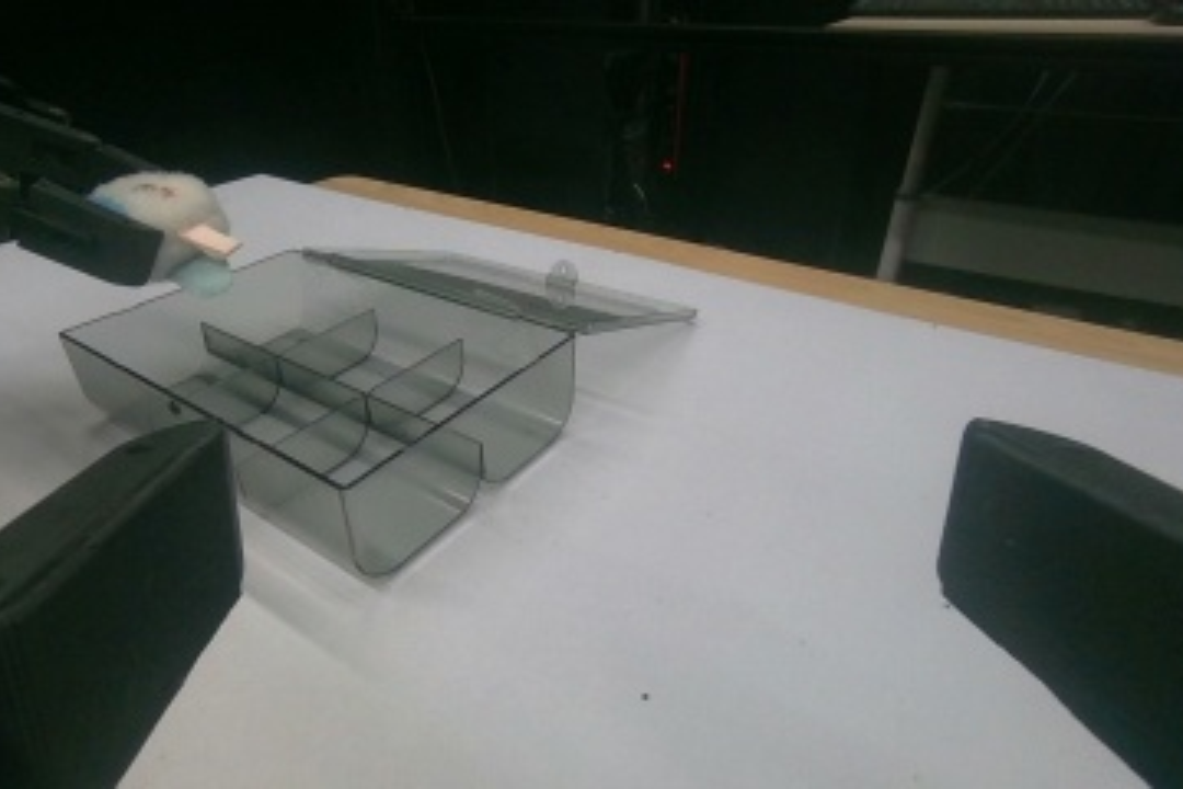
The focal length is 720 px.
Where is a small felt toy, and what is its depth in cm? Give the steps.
Position in the image: (169, 202)
Opposite edges: (134, 175), (224, 288)
Apparent size = √((224 - 134)² + (288 - 175)²) = 144 px
True size ≈ 5.4 cm
Distance from the camera = focal length × true size / apparent size = 720 × 5.4 / 144 = 27.0 cm
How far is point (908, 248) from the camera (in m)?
1.630
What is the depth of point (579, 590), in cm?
22.9
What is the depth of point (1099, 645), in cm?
6.7
